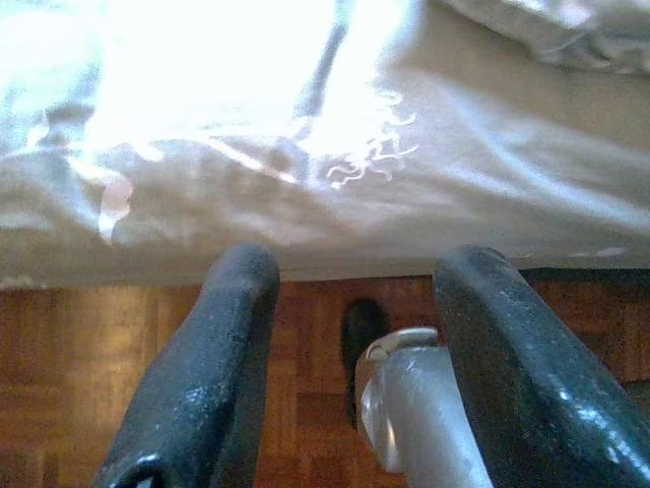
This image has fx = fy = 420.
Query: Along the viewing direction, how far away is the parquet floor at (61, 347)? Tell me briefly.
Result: Somewhere near 0.672 metres.
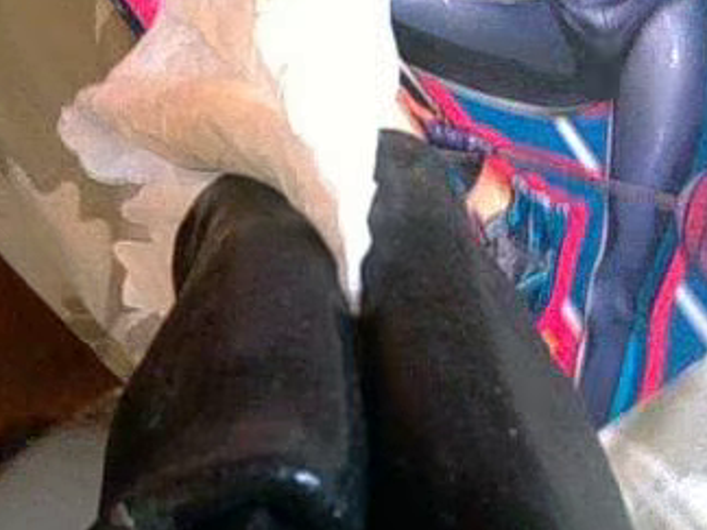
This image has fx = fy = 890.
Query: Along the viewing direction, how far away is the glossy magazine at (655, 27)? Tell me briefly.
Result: Somewhere near 0.215 metres.
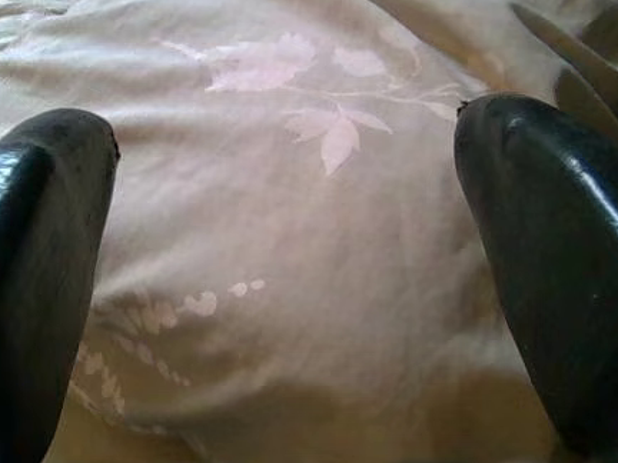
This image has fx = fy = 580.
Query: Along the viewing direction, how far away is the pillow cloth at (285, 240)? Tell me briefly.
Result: Somewhere near 0.226 metres.
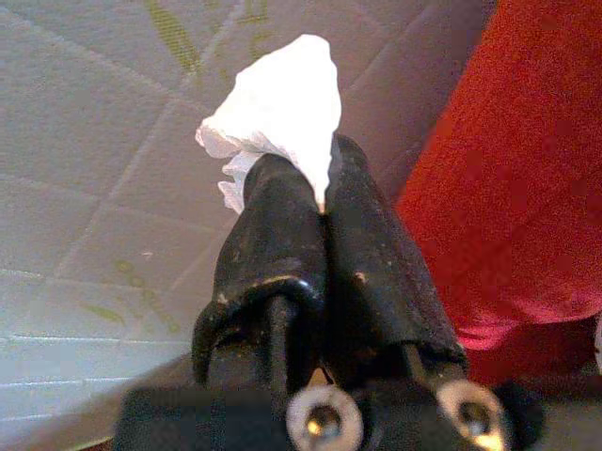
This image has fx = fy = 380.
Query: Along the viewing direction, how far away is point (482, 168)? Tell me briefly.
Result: Somewhere near 0.196 metres.
